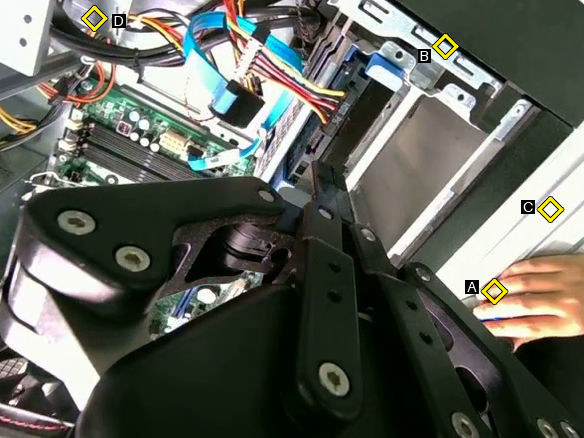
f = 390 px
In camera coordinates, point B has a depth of 6 inches.
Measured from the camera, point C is 15 inches away.
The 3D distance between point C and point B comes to 12 inches.
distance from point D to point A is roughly 17 inches
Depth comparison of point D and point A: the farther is point A.
